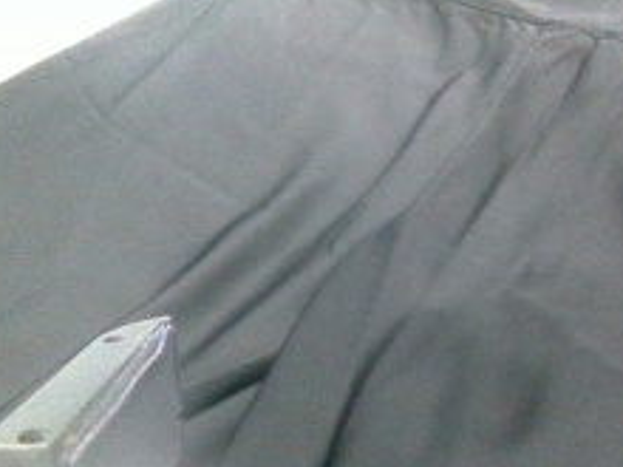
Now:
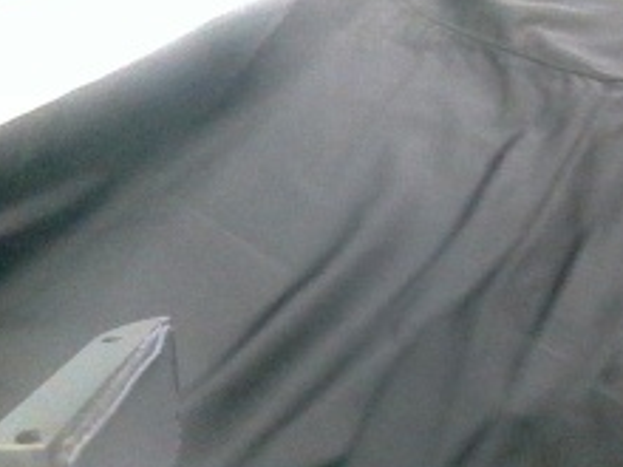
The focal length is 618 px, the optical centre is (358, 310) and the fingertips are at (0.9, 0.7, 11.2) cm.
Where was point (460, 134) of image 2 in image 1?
[403, 77]
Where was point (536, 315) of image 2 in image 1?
[460, 228]
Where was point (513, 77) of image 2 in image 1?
[454, 24]
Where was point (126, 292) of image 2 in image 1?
[82, 224]
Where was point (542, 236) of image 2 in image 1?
[471, 161]
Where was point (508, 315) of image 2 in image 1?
[432, 226]
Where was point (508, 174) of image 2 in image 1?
[444, 110]
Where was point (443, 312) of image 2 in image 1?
[375, 229]
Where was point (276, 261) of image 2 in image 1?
[223, 194]
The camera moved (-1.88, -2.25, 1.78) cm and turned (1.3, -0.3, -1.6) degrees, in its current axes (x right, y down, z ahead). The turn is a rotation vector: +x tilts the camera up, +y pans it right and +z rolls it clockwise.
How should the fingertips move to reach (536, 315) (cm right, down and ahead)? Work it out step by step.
In image 1: (460, 228)
Lens distortion: small
With the camera's turn undone = (460, 228) rotated by (-1.3, 0.3, 1.6) degrees = (465, 245)
Disparity in x = 465 - 536 = -71 px
Pixels from centre = 465 - 358 = 107 px
Depth = (focal length × move right - pixels from centre × move ahead) / disparity = (618 × (-1.88) - 107 × 1.78) / (-71) = (-1161.84 - 190.46) / (-71) = -1352.3 / (-71) = 19.0 cm
Right of the camera = (x - centre x) × depth / focal length = (536 - 358) × 19.0 / 618 = 5.5 cm
Down from the camera = (y - centre y) × depth / focal length = (315 - 310) × 19.0 / 618 = 0.2 cm
From the fingertips = (right, down, depth) - fingertips = (5.5, 0.2, 19.0) - (0.9, 0.7, 11.2) = (4.6, -0.5, 7.8) cm
If I closed now, would that point be between the fingertips? no
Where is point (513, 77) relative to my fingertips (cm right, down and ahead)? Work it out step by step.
In image 1: (454, 24)
Lens distortion: small
With the camera's turn undone = (454, 24) rotated by (-1.3, 0.3, 1.6) degrees = (464, 43)
Disparity in x = 464 - 513 = -49 px
Pixels from centre = 464 - 358 = 106 px
Depth = (focal length × move right - pixels from centre × move ahead) / disparity = (618 × (-1.88) - 106 × 1.78) / (-49) = (-1161.84 - 188.68) / (-49) = -1350.52 / (-49) = 27.6 cm
Right of the camera = (x - centre x) × depth / focal length = (513 - 358) × 27.6 / 618 = 6.9 cm
Down from the camera = (y - centre y) × depth / focal length = (77 - 310) × 27.6 / 618 = -10.4 cm
From the fingertips = (right, down, depth) - fingertips = (6.9, -10.4, 27.6) - (0.9, 0.7, 11.2) = (6.0, -11.1, 16.4) cm
If I closed now, would that point be between the fingertips? no
